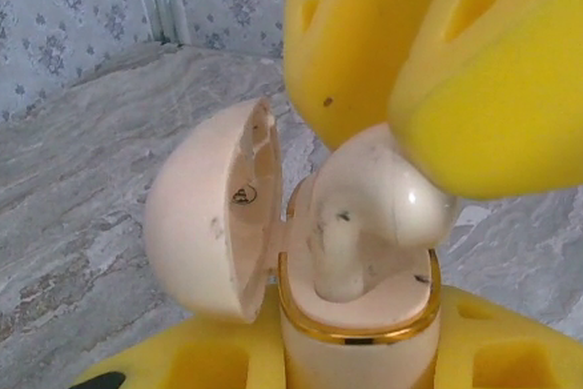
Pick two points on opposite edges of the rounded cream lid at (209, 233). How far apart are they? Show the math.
True size: about 2.8 cm
Opposite edges: (200, 313), (225, 109)
Size in pixels = sqrt((225 - 200)^2 + (313 - 109)^2) = 206 px
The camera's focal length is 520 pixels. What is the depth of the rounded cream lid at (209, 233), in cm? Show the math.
Depth = focal length * true size / size in pixels = 520 * 2.8 / 206 = 7.1 cm
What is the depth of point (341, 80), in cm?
7.1
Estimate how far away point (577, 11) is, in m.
0.04
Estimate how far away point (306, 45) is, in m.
0.07
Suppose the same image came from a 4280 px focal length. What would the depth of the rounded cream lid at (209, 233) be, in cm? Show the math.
Depth = focal length * true size / size in pixels = 4280 * 2.8 / 206 = 58.2 cm
